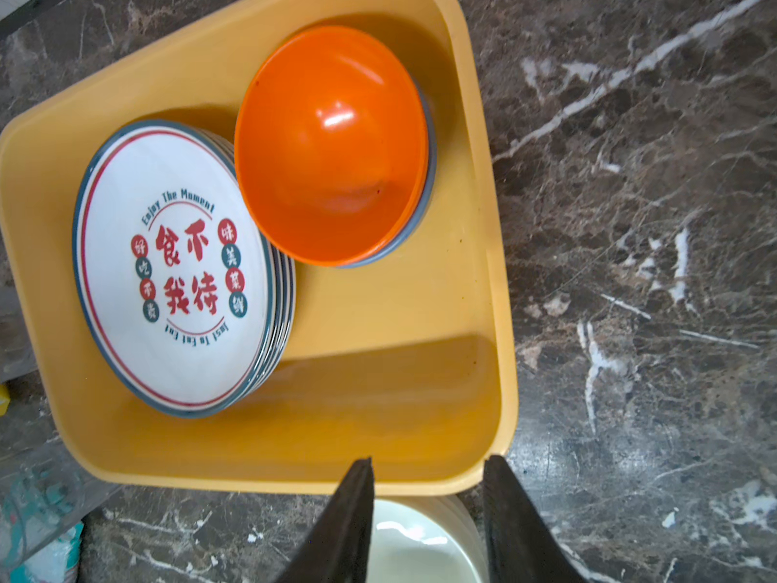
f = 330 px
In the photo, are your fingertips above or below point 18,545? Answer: Above.
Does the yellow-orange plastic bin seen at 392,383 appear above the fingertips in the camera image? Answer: Yes.
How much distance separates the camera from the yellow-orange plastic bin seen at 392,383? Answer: 24.4 cm.
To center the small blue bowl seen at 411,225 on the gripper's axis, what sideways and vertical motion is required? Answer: Left: 0.8 cm / up: 3.6 cm.
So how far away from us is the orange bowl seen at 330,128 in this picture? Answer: 19.9 cm.
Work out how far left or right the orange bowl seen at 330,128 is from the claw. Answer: Left: 5.8 cm.
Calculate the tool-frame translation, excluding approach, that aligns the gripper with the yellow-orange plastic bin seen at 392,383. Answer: Left: 2.6 cm / down: 8.1 cm.
